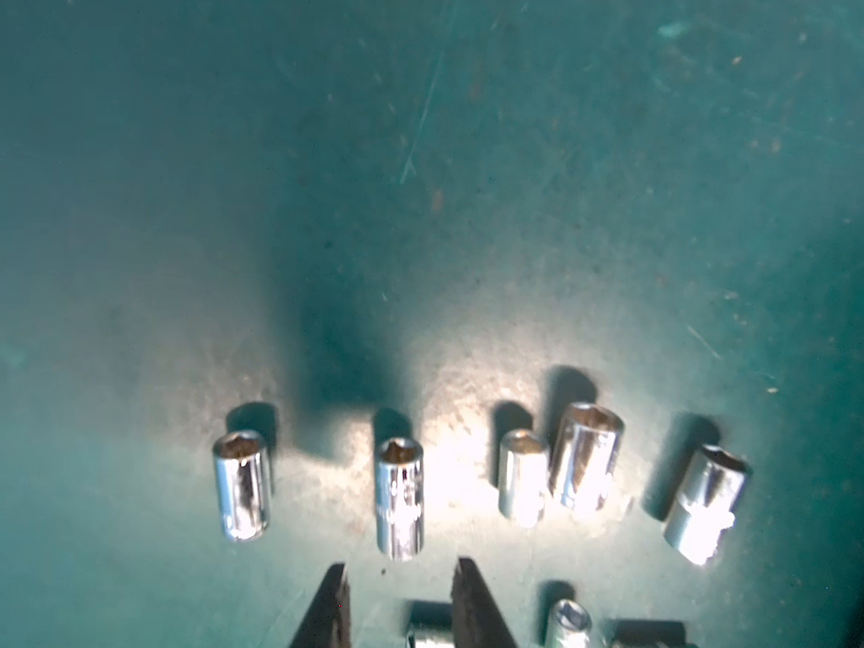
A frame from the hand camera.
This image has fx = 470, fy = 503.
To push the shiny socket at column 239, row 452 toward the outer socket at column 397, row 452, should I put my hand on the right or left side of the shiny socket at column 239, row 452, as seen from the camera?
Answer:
Left.
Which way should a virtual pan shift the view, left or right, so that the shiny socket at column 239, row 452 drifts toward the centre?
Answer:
Left.
